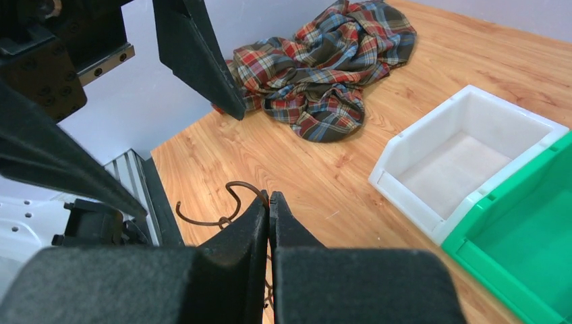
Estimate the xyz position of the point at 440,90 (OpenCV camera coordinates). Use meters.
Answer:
(0.271, -0.120, 0.499)

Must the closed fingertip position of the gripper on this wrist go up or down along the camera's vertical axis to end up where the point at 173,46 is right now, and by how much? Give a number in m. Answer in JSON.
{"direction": "up", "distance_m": 0.094}

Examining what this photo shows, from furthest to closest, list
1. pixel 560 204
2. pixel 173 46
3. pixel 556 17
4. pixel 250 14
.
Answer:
pixel 250 14, pixel 556 17, pixel 560 204, pixel 173 46

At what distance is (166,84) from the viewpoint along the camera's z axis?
2.037ft

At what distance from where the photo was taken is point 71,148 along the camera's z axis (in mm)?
126

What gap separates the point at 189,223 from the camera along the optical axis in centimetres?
48.6

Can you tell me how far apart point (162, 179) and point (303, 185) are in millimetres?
293

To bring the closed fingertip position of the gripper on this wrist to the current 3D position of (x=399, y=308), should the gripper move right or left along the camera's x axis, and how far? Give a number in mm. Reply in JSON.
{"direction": "right", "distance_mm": 18}

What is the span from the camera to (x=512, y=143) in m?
0.367

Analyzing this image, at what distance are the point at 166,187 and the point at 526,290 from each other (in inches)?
21.24

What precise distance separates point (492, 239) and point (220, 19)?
1.960 feet

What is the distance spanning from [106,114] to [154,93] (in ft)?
0.339

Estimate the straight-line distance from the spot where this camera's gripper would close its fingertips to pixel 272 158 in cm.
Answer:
37.1

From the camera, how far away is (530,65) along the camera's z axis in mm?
473

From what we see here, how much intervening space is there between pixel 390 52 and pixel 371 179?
305 mm

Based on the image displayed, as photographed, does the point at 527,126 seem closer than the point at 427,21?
Yes

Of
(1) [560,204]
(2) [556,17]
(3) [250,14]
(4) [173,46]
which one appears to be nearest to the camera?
(4) [173,46]

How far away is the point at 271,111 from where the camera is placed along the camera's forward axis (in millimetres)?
551

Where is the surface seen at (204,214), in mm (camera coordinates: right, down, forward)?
(-132, 92, 488)

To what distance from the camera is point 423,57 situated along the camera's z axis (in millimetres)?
561

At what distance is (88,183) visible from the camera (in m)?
0.138

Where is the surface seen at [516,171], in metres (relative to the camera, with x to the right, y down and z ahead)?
(0.242, 0.011, 0.298)

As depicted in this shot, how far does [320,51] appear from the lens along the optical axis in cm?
53.9

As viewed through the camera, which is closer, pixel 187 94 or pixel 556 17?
pixel 556 17

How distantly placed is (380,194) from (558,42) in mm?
410

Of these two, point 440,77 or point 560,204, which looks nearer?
point 560,204

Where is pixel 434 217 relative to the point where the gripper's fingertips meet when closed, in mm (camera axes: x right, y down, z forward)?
(178, 45, 179)
